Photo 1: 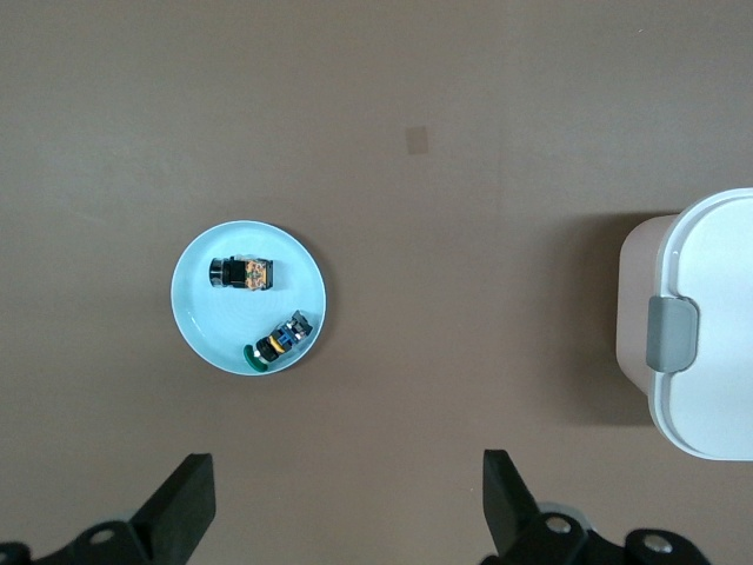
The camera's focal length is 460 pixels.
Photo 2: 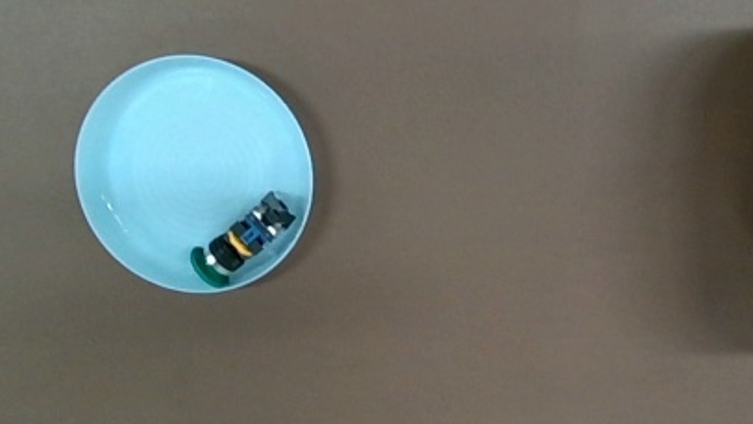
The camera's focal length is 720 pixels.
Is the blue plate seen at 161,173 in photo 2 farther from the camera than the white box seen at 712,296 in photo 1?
Yep
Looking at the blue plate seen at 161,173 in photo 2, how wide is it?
~188mm
